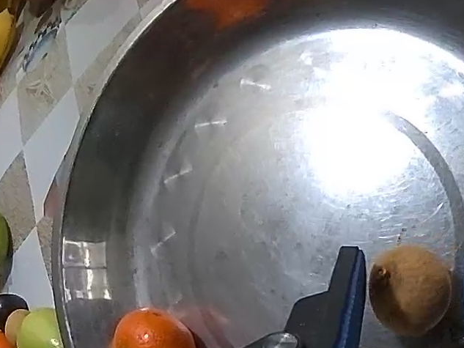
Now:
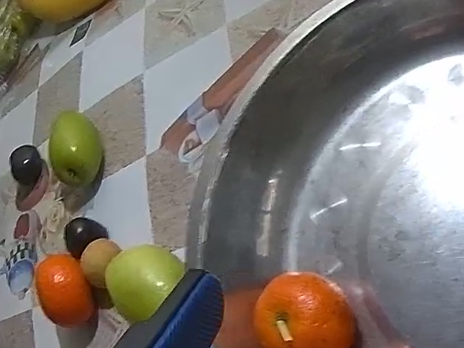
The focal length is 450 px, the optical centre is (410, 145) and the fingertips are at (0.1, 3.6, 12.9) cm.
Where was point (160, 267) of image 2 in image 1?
[50, 327]
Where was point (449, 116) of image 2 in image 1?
[250, 124]
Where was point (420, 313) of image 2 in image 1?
[249, 328]
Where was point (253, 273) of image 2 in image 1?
[113, 318]
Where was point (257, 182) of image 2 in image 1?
[100, 232]
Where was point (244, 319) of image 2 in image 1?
out of view
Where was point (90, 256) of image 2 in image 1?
[10, 328]
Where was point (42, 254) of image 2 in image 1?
out of view
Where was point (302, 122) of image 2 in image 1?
[128, 165]
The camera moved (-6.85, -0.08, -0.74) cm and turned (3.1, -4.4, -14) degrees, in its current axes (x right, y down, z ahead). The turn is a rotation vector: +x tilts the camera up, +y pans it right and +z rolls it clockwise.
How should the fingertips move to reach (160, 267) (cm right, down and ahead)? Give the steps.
Match in image 1: (50, 327)
Lens distortion: too large to triangulate
Depth ≈ 16.2 cm
Right of the camera ≈ -10.5 cm
Down from the camera ≈ 5.1 cm
From the fingertips = (right, down, depth) - fingertips = (-10.5, 5.1, 16.2) - (0.1, 3.6, 12.9) = (-10.6, 1.5, 3.3) cm
Between the fingers? no
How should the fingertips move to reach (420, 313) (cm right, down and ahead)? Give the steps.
Match in image 1: (249, 328)
Lens distortion: too large to triangulate
Depth ≈ 16.3 cm
Right of the camera ≈ 0.4 cm
Down from the camera ≈ 6.4 cm
From the fingertips = (right, down, depth) - fingertips = (0.4, 6.4, 16.3) - (0.1, 3.6, 12.9) = (0.3, 2.8, 3.4) cm
Between the fingers? no
